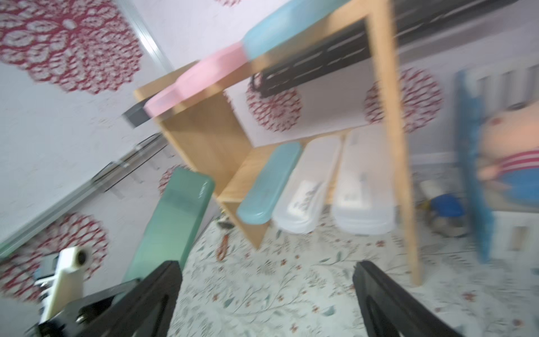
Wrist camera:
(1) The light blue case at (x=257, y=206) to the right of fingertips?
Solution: no
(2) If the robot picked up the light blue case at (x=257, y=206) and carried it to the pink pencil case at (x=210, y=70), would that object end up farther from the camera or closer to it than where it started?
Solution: closer
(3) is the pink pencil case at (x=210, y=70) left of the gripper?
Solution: yes
